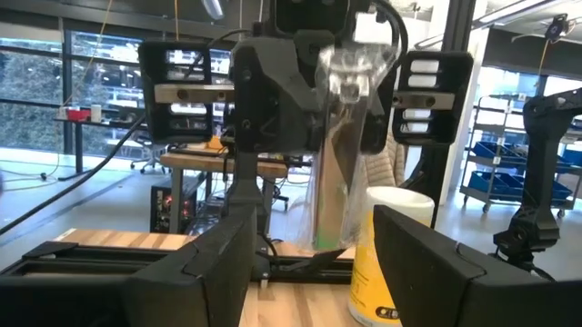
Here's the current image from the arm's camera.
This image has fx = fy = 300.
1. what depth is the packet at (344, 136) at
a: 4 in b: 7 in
a
